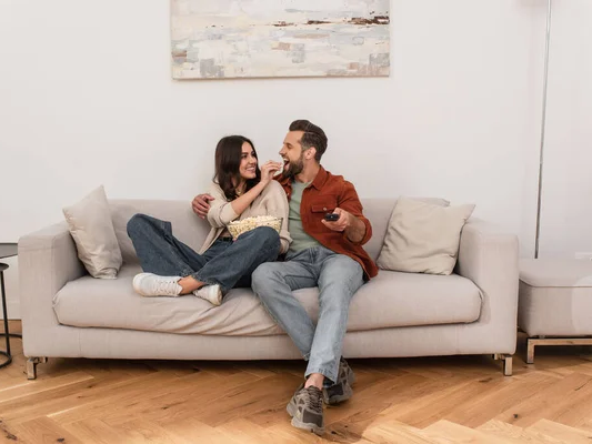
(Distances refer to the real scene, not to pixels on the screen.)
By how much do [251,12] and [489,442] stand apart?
2.45 meters

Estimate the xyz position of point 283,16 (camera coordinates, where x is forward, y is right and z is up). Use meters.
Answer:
(3.63, -0.06, 1.09)

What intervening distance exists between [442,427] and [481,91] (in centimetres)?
202

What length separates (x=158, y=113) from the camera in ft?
12.2

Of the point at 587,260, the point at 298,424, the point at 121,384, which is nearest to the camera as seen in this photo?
the point at 298,424

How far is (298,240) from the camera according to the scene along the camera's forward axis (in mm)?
3113

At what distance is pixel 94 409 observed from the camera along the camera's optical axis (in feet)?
8.42

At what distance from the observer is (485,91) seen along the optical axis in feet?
12.2

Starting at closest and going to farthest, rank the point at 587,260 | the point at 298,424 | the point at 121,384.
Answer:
the point at 298,424, the point at 121,384, the point at 587,260

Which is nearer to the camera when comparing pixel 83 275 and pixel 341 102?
pixel 83 275

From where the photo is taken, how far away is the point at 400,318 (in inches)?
111

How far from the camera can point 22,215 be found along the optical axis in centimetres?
379

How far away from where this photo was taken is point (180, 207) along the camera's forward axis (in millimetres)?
3394

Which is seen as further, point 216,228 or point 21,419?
point 216,228

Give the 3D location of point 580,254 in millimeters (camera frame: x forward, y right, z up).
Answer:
(3842, 1589, -183)

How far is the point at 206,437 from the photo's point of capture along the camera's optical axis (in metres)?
2.31

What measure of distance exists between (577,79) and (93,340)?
9.31ft

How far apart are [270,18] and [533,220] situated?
1.81m

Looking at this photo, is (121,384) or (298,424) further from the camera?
(121,384)

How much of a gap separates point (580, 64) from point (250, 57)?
1.79 meters

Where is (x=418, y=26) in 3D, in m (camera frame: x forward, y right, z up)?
(3.68, 0.65, 1.05)

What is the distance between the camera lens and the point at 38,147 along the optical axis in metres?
3.75

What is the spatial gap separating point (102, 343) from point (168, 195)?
112 centimetres
